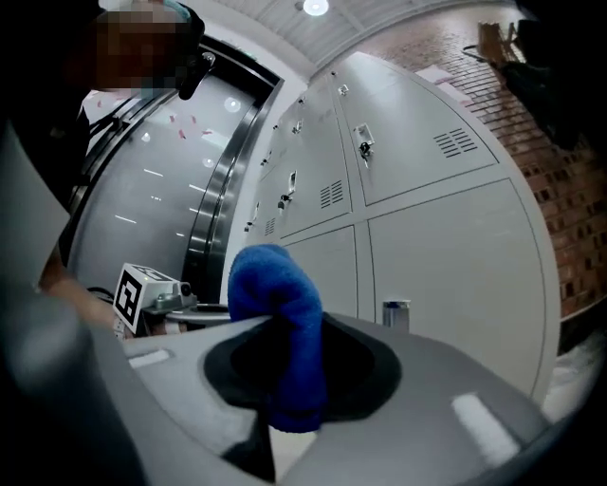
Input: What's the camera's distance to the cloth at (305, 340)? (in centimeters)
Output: 8.6 centimeters or so.
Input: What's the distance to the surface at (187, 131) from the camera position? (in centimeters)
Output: Estimated at 79.8 centimeters.
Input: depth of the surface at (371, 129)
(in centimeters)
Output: Depth: 30.1 centimeters.
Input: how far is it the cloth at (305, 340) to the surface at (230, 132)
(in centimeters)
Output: Roughly 150.5 centimeters in a straight line.
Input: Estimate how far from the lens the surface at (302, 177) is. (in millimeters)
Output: 476 millimeters.
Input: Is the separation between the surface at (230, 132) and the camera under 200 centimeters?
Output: Yes
